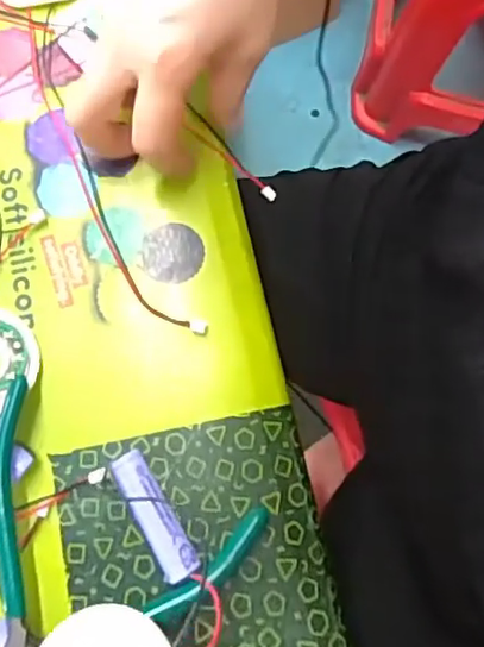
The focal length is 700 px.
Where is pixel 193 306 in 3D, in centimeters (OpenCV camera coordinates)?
(-2.2, -1.0, 31.5)

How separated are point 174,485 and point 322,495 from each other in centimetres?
41.3

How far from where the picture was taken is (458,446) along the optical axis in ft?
1.208

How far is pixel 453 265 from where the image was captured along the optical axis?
337 mm

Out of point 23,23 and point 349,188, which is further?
point 349,188

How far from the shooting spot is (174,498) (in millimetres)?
307

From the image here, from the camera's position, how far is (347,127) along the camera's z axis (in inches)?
43.26

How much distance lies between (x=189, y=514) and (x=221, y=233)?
4.68 inches

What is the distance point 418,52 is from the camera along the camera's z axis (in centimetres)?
91.9

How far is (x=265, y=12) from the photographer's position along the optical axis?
264 millimetres

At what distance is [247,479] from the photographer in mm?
309

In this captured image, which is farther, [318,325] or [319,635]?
[318,325]

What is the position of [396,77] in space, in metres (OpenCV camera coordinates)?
(0.223, -0.357, 0.983)

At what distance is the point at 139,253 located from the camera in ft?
1.048

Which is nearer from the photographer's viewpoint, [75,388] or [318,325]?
[75,388]

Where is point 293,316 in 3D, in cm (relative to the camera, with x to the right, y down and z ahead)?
(3.5, -0.9, 51.5)

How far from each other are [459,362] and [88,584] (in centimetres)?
19.1

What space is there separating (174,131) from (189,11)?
50 mm

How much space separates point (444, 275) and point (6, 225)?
21.2 centimetres

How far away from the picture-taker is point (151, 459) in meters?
0.309

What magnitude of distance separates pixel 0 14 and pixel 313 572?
298 millimetres
